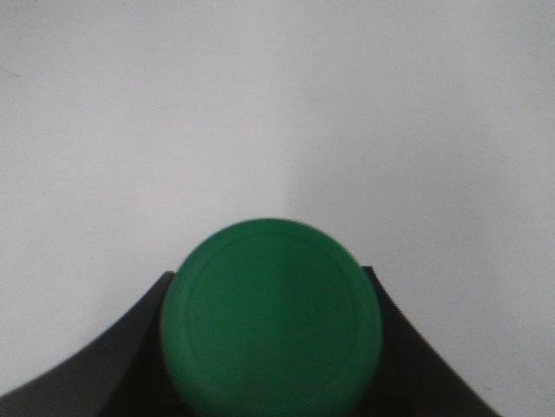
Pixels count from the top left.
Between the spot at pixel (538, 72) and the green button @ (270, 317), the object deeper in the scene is the spot at pixel (538, 72).
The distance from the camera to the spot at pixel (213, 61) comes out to 20.7 cm.
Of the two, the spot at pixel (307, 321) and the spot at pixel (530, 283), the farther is the spot at pixel (530, 283).
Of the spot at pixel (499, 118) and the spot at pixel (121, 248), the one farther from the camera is the spot at pixel (499, 118).
